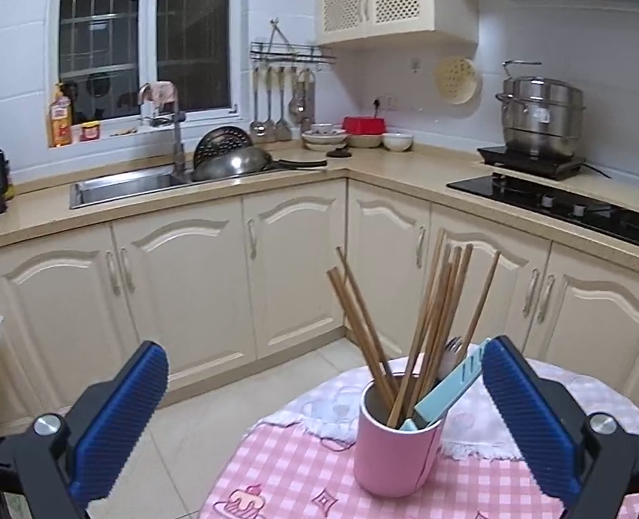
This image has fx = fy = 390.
The surface at x=130, y=433 appears at a camera distance of 8.6 cm.
The Euclidean distance from the surface at x=339, y=454 to the surface at x=130, y=433 measures 35.7 cm.
As the crow flies, the surface at x=626, y=90 to the surface at x=415, y=200 is 90.3 cm.
The depth of the surface at x=150, y=338 is 117.7 cm.
The surface at x=344, y=400 and the surface at x=150, y=338 are 92.6 cm apart.
Between the surface at x=483, y=273 and the surface at x=339, y=454, the one closer to the camera is the surface at x=339, y=454.
